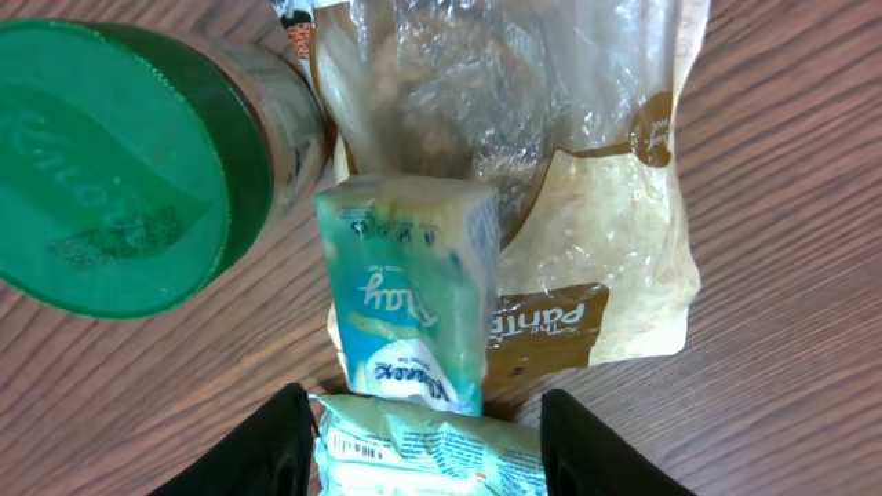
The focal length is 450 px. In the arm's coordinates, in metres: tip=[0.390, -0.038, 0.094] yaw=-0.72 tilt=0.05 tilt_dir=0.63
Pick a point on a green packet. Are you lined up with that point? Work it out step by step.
Green packet: at (400, 448)
Spot straight below the gripper: (435, 326)
Error right in the image ≈ -0.015 m
Error up in the image ≈ -0.092 m
Image right, in the arm's axes = (cos(yaw), sin(yaw)) = (cos(-0.72), sin(-0.72)) = (0.752, -0.659)
Image up, in the arm's axes = (-sin(yaw), cos(yaw)) = (0.659, 0.752)
Move = error right · image right + error up · image up = -0.015 · (0.752, -0.659) + (-0.092) · (0.659, 0.752) = (-0.072, -0.059) m
Target = tip + move = (0.390, -0.038) + (-0.072, -0.059) = (0.318, -0.097) m
Distance to move = √((-0.072)² + (-0.059)²) = 0.093 m
Lined up (within 0.02 m)? 0.093 ≥ 0.02, so no
